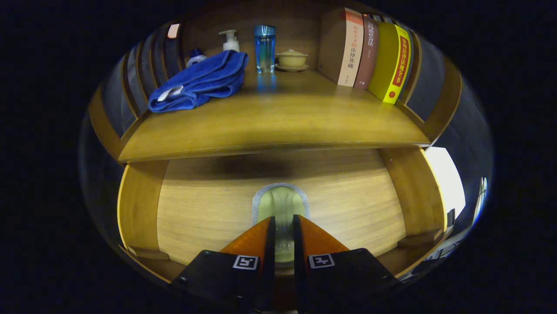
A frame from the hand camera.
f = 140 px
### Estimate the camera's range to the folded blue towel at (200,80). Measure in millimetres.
The depth is 155 mm.

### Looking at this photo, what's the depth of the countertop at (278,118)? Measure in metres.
0.153 m, roughly.

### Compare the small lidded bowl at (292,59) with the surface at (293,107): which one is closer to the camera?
The surface at (293,107) is nearer the lens.

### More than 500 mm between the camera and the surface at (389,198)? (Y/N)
N.

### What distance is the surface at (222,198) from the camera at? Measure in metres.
It's about 0.218 m away.

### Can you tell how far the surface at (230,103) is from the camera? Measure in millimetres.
Approximately 180 mm.

